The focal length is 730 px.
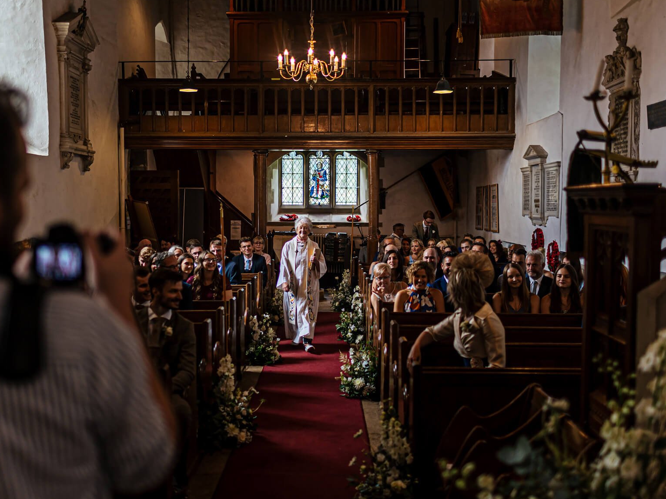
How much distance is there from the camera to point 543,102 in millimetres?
11583

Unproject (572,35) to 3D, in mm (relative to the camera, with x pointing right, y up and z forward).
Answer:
(3240, 2905, 10122)

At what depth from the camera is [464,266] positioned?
430cm

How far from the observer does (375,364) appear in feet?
24.0

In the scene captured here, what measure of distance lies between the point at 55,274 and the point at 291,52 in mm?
15558

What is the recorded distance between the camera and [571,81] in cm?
1017

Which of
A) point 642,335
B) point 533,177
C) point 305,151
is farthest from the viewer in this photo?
point 305,151

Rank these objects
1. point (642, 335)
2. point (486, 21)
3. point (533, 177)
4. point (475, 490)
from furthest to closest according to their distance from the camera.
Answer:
point (533, 177), point (486, 21), point (475, 490), point (642, 335)

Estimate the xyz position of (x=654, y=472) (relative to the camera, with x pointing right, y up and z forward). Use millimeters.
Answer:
(768, -535, 1774)

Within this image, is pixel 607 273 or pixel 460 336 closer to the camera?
pixel 607 273

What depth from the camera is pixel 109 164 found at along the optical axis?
12163mm

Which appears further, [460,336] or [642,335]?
[460,336]

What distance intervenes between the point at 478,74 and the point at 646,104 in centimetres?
957

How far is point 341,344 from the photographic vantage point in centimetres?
1010

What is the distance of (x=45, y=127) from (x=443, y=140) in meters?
6.59

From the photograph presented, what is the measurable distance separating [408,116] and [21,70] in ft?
21.2

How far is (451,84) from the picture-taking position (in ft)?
41.5

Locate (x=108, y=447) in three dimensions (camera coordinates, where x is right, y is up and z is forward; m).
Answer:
(-0.33, -0.29, 1.05)

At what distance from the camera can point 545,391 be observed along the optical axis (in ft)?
13.0

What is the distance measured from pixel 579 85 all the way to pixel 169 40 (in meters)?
11.6

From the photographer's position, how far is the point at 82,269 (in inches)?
45.8

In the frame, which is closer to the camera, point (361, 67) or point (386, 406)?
point (386, 406)

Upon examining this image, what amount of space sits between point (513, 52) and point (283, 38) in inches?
210
